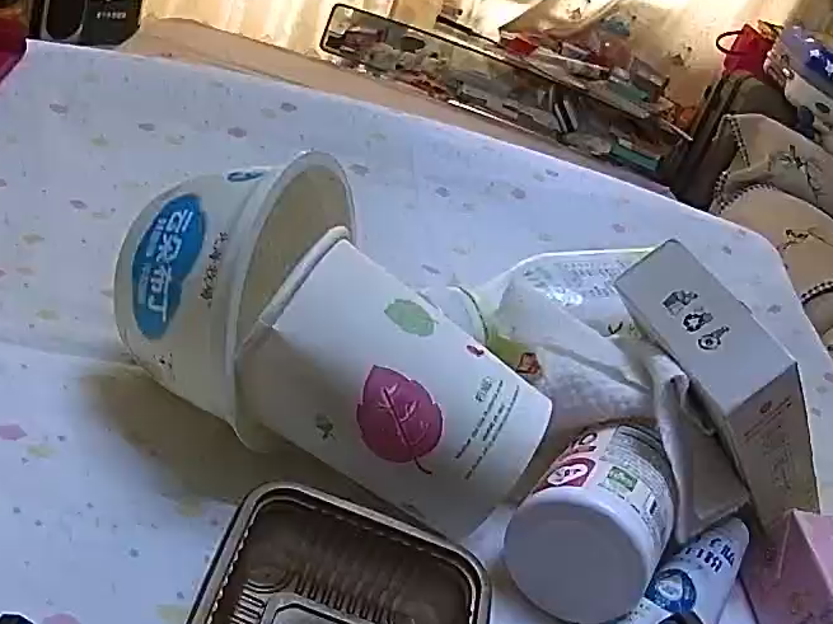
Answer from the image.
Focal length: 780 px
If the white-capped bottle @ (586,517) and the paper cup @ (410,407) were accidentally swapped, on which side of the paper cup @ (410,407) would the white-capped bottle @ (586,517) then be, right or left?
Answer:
left
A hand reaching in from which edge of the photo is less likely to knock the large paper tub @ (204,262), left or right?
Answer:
right
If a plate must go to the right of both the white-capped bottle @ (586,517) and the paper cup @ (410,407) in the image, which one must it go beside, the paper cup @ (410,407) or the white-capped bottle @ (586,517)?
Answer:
the white-capped bottle
